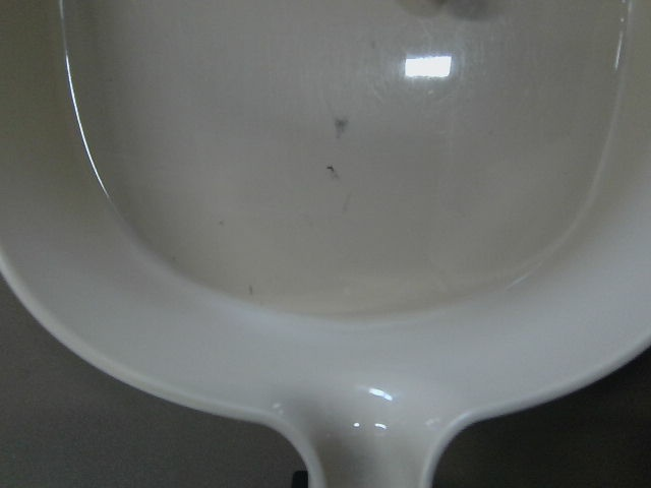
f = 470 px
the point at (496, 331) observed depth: 16.5cm.
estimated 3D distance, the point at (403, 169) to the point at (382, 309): 5.3cm.
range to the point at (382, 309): 18.0cm.
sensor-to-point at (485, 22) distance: 17.0cm.
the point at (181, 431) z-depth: 18.9cm.
